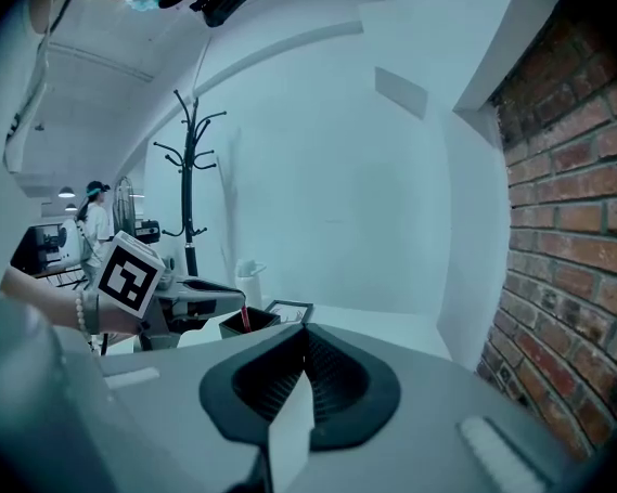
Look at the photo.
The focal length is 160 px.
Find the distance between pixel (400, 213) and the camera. 539 millimetres
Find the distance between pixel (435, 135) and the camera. 383 millimetres
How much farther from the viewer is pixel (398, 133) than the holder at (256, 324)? 187 millimetres
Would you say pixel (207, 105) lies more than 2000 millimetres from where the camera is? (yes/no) no
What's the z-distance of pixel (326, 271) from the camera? 664 millimetres
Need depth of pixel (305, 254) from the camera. 687 millimetres
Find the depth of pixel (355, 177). 579 millimetres
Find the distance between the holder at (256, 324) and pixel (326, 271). 401 millimetres
